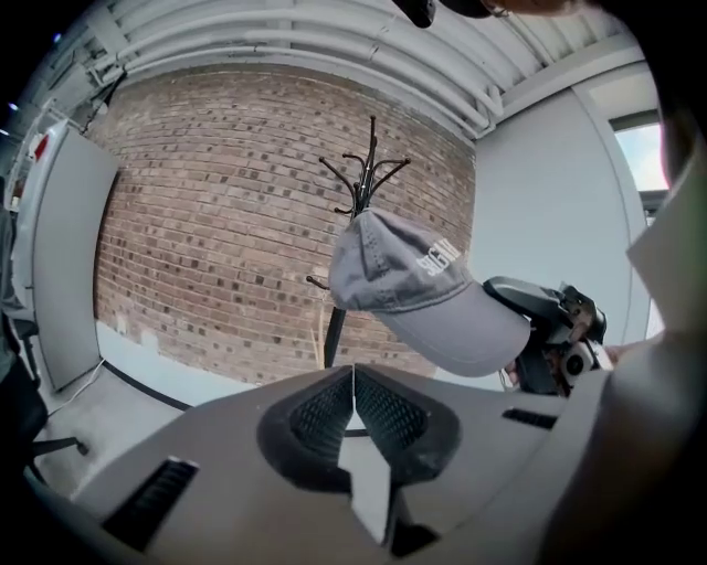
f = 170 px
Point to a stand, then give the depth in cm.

(359, 188), 59.2cm

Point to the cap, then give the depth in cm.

(414, 287), 14.3cm

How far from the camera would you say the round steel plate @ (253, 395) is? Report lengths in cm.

No round steel plate visible.

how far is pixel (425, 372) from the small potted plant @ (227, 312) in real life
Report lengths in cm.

Not found.

